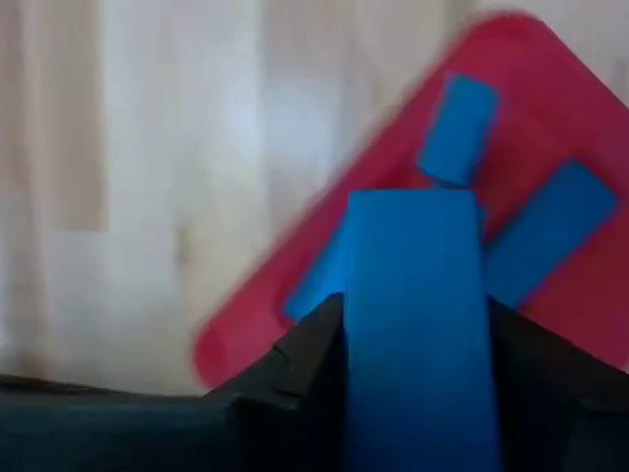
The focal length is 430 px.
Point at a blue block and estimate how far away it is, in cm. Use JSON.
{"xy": [419, 400], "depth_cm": 7.2}
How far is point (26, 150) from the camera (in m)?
0.239
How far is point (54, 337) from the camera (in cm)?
26.2
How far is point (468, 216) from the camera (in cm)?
8.3
